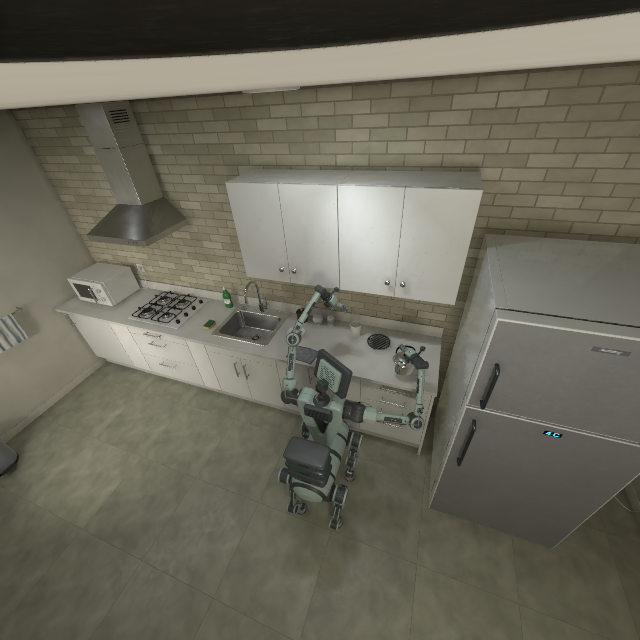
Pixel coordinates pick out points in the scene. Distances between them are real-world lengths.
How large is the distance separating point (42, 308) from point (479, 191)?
3841 mm

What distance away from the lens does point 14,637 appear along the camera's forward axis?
182.9cm

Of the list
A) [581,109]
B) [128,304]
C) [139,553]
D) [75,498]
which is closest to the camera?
[581,109]

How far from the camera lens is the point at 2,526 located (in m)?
2.320

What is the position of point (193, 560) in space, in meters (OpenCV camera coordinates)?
(-0.856, 1.628, 2.077)

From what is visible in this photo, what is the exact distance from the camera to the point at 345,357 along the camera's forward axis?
230.0 centimetres

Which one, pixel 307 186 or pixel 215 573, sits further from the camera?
pixel 215 573

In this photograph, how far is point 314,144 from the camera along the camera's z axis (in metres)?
1.910

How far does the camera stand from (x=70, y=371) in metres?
3.354

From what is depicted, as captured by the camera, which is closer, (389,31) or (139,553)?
(389,31)

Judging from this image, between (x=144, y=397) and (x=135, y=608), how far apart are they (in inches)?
70.77

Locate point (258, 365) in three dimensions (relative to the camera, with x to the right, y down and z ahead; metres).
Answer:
(-0.518, 0.383, 2.587)

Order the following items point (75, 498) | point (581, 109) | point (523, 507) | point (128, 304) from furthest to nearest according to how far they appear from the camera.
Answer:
point (128, 304) > point (75, 498) > point (523, 507) > point (581, 109)

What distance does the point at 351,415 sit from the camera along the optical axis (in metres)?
1.742

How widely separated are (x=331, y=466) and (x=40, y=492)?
2515 millimetres

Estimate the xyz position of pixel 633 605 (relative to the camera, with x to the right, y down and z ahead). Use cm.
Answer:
(181.5, 165.3, 177.7)

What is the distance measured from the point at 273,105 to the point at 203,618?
3122 millimetres

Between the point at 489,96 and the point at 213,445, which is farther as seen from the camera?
the point at 213,445

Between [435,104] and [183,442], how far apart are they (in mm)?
3131

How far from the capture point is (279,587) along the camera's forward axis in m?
1.938

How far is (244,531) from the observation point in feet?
7.204

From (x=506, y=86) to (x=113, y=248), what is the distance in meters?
3.483

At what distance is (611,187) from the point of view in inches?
61.06
